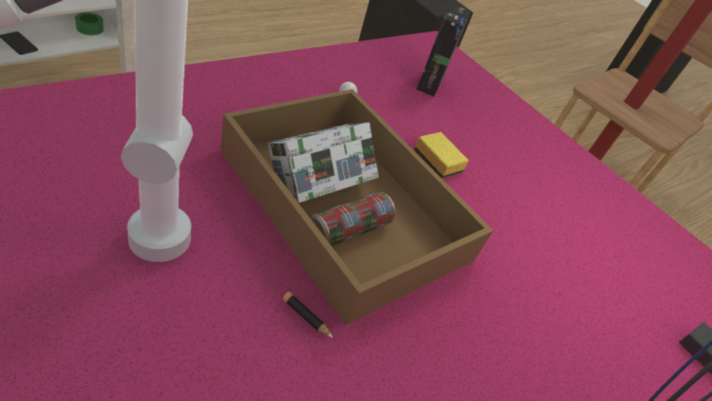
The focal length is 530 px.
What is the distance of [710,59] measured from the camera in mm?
2090

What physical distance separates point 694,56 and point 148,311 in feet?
7.53

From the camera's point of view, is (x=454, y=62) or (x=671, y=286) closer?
(x=671, y=286)

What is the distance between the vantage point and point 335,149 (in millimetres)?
828

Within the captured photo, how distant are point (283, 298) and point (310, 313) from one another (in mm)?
43

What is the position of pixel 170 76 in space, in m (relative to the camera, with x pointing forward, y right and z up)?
(0.536, -0.187, 0.125)

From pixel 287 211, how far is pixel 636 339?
1.880 ft

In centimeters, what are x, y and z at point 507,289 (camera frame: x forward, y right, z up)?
(83.3, 23.7, -13.9)

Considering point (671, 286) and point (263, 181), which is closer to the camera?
point (263, 181)

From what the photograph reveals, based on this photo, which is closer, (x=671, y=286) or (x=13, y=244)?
(x=13, y=244)

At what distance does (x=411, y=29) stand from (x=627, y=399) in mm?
1845

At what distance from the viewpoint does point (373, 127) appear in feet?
3.14

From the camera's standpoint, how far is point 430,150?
99.5 centimetres

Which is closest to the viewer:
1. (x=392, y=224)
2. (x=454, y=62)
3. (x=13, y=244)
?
(x=13, y=244)

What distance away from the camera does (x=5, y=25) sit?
55.7 cm

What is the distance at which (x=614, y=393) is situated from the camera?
2.437 ft

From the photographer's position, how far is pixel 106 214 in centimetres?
74.6

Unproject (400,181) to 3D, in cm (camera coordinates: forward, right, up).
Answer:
(93.5, 7.9, 3.4)

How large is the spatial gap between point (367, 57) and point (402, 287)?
0.68m

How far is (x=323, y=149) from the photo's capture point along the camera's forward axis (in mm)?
815

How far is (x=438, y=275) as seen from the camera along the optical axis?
2.626 ft

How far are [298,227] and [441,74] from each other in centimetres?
57.6

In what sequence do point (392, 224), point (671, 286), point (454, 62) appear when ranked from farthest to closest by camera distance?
point (454, 62) → point (671, 286) → point (392, 224)
